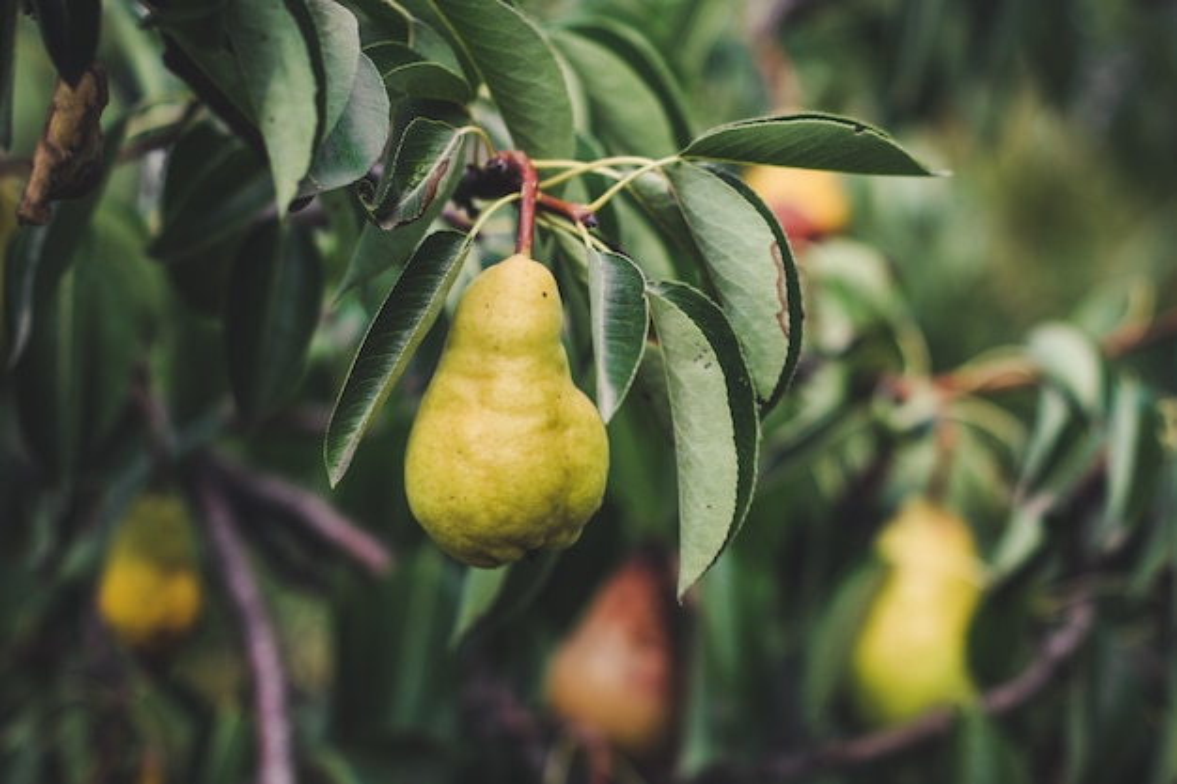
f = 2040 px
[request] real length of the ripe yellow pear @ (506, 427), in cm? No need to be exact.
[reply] 9
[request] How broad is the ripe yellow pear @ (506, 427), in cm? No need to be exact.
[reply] 5
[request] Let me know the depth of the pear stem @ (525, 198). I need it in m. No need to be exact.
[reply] 0.60
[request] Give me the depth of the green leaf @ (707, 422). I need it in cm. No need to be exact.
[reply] 60
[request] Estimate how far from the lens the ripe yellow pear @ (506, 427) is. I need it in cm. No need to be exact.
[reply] 59
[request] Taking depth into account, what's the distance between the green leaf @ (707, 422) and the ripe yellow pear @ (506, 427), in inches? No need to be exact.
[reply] 2
